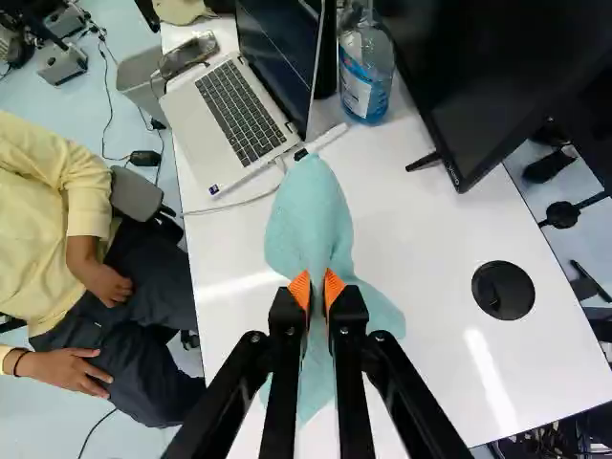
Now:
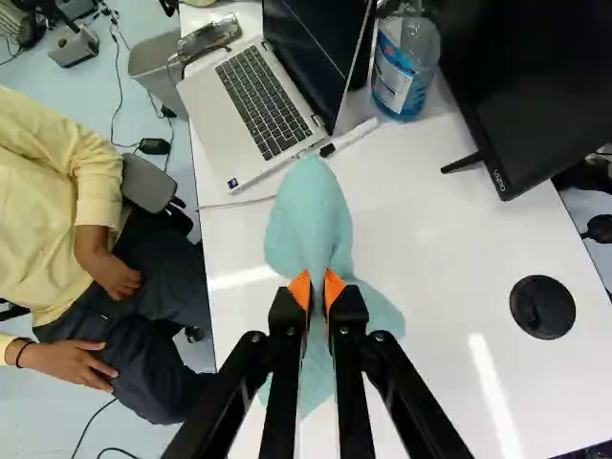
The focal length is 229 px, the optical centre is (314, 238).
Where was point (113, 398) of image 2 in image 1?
[112, 407]
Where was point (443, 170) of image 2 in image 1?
[407, 168]
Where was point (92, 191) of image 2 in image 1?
[82, 203]
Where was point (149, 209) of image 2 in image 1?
[138, 219]
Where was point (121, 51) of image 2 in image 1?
[110, 66]
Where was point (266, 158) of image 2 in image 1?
[244, 164]
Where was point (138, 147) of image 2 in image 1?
[129, 160]
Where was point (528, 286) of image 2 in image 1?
[488, 272]
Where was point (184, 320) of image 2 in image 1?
[176, 325]
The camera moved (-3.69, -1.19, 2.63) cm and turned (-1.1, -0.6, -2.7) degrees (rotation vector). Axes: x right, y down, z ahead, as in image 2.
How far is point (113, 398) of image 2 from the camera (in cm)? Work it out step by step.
Match in image 1: (112, 407)
Lens distortion: too large to triangulate
Depth ≈ 116.9 cm
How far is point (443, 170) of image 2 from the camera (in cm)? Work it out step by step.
Match in image 1: (407, 168)
Lens distortion: small
With the camera's turn undone = (407, 168) rotated by (1.1, 0.6, 2.7) degrees = (414, 167)
Disparity in x = 414 - 443 = -29 px
Pixels from centre = 414 - 314 = 100 px
Depth = (focal length × move right - pixels from centre × move ahead) / disparity = (229 × (-3.69) - 100 × 2.63) / (-29) = (-845.01 - 263) / (-29) = -1108.01 / (-29) = 38.2 cm
